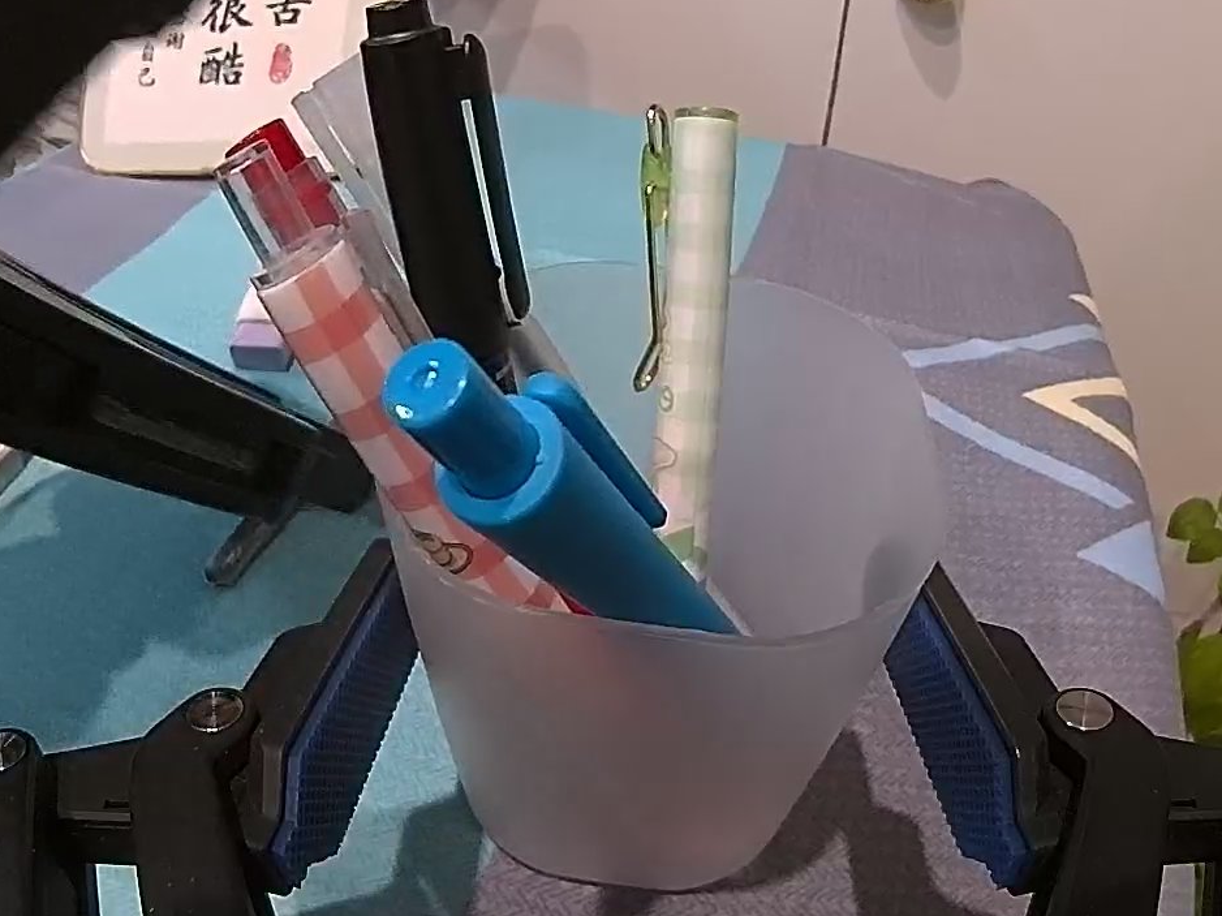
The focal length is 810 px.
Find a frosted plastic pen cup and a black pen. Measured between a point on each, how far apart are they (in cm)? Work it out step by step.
Frosted plastic pen cup: pixel (612, 751), depth: about 8.5 cm
Black pen: pixel (425, 74), depth: about 7.9 cm
Offset across the image: about 7.8 cm
Depth offset = 8.5 - 7.9 = 0.6 cm
Distance = sqrt(offset across the image^2 + depth offset^2) = sqrt(7.8^2 + 0.6^2) = 7.8 cm
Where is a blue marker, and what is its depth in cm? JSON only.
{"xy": [526, 469], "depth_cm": 7.0}
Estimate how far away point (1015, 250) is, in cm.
36.2
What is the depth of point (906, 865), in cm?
13.0
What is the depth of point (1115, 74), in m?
0.50
